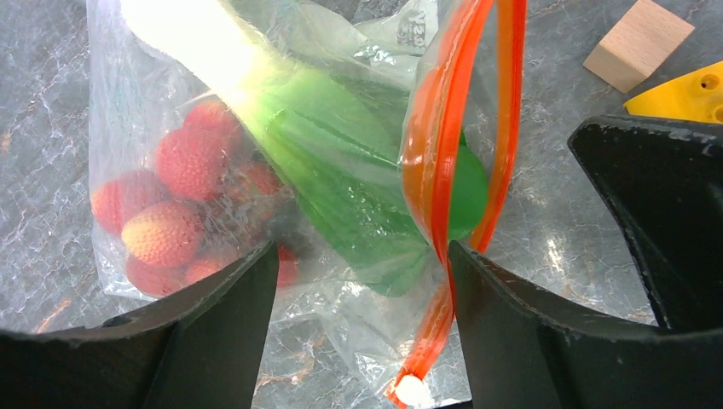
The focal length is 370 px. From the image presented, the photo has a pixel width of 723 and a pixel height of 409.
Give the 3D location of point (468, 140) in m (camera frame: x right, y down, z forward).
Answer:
(0.064, -0.042, 0.234)

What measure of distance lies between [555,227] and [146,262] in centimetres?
23.2

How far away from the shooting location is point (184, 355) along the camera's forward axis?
73 mm

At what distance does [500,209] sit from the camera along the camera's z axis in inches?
8.88

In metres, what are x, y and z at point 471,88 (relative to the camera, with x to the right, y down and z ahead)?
(0.066, -0.075, 0.234)

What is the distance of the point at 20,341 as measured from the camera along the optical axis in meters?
0.040

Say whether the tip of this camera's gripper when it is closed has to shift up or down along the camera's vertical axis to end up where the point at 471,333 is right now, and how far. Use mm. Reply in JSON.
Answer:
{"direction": "down", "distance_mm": 23}

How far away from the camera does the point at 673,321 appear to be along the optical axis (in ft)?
0.266

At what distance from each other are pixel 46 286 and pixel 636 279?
468mm

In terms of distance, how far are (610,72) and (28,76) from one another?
0.477 meters

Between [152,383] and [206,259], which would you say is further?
[206,259]

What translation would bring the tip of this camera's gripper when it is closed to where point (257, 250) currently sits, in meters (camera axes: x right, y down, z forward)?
(-0.038, -0.002, -0.015)

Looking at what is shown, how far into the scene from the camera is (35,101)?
341 mm

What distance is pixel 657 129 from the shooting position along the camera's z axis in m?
0.078

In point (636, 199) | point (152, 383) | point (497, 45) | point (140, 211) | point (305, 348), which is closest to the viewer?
point (152, 383)

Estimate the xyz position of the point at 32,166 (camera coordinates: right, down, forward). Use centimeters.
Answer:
(-31.3, -3.7, 34.2)

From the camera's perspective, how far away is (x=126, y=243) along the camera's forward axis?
0.193 m

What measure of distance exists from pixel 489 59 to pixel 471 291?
0.559 ft

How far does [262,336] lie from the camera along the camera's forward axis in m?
0.128

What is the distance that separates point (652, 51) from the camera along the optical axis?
0.182 metres

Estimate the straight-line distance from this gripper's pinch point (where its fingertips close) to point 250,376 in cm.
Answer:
6.0

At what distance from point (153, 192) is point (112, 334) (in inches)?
5.89

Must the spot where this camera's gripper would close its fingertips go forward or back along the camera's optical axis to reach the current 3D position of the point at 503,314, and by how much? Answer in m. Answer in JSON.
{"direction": "back", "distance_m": 0.057}

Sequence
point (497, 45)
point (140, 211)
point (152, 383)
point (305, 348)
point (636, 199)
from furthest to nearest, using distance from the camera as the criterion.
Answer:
1. point (305, 348)
2. point (497, 45)
3. point (140, 211)
4. point (636, 199)
5. point (152, 383)

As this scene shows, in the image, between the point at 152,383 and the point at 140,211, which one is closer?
the point at 152,383

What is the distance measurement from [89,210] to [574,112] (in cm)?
38.8
